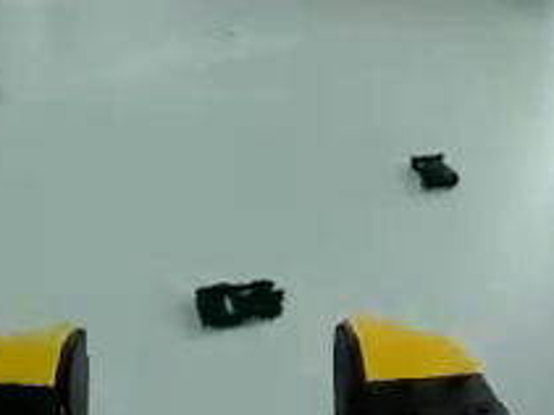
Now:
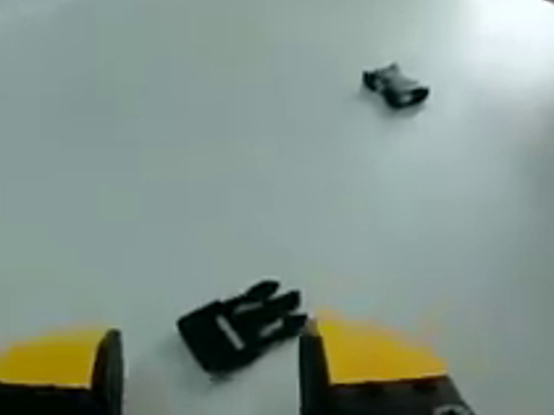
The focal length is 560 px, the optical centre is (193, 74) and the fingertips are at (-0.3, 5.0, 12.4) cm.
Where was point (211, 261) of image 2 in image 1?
[236, 262]
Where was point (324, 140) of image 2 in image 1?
[358, 207]
